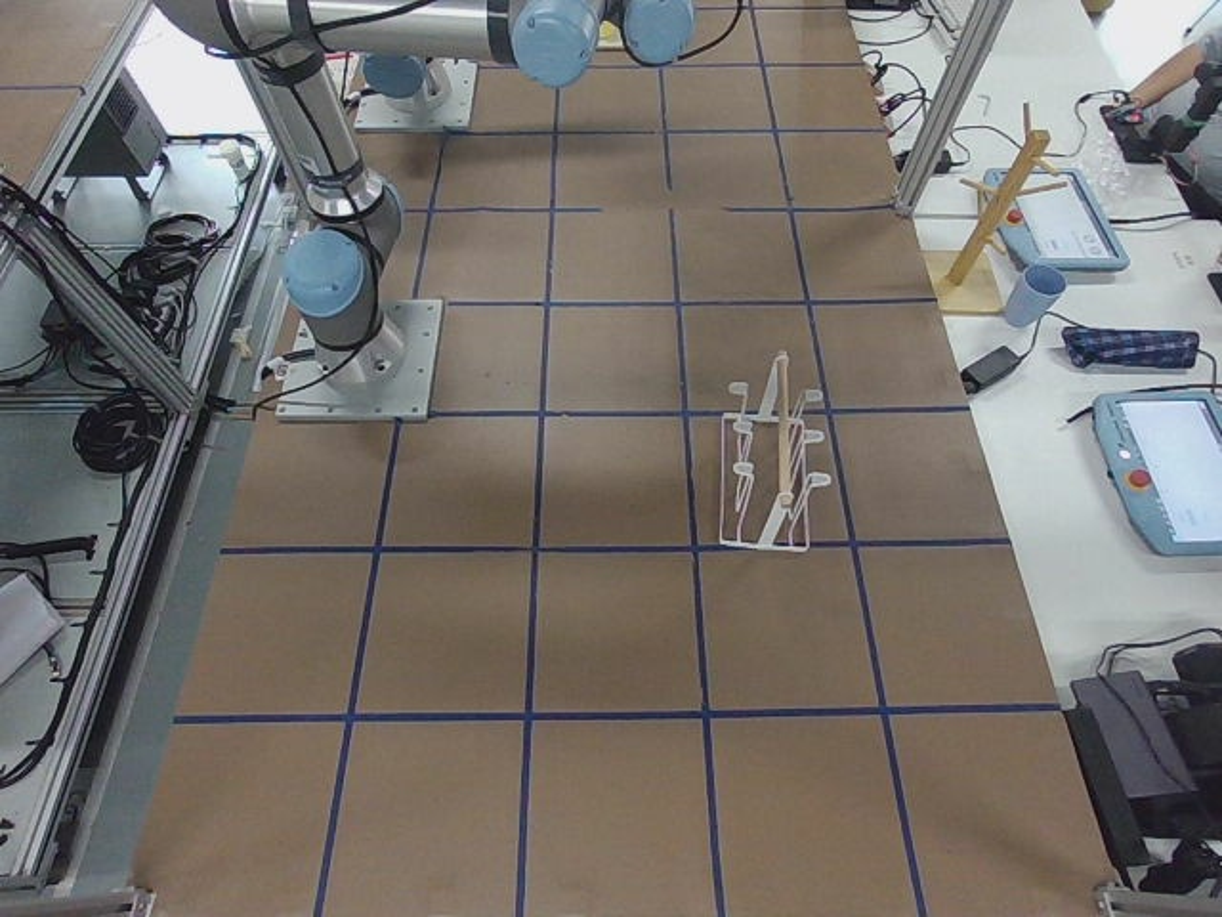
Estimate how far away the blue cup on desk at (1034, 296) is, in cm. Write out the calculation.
Endpoints: (1017, 325), (1051, 268)
Physical size ≈ 12.0 cm
Size in the image = sqrt((1051 - 1017)^2 + (325 - 268)^2) = 66 px
Focal length ≈ 700 px
Depth = focal length * physical size / size in the image = 700 * 12.0 / 66 = 127.3 cm
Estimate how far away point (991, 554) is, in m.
1.05
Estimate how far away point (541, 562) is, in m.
1.05
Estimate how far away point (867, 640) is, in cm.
99.0
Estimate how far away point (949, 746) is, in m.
0.92
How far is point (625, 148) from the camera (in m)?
1.51
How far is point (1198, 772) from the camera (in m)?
0.90
